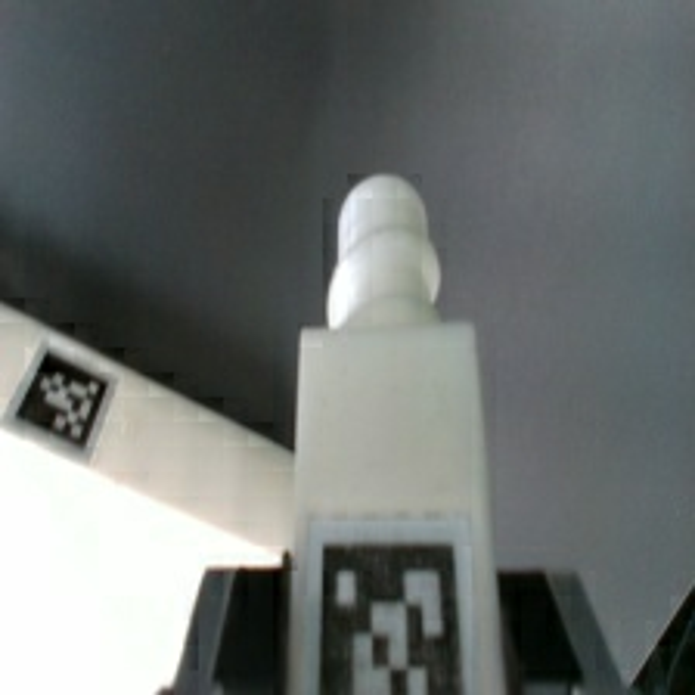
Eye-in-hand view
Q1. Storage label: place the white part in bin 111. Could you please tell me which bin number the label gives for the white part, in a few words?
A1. Bin 111.

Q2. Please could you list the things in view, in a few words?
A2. White piece with ridged tip, black-and-white square markers, pale strip, dark gripper parts, grey surface.

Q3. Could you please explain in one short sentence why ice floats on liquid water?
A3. Ice floats because it is less dense than liquid water.

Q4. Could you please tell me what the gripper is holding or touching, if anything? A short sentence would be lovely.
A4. It appears to be holding a white block-like piece with a rounded, ridged tip and a black-and-white square marker on it.

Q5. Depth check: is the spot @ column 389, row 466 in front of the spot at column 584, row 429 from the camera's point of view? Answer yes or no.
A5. yes

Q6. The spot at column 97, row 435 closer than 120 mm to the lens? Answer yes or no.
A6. no

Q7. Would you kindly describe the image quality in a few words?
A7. Blurry and grainy, with an overexposed lower-left area.

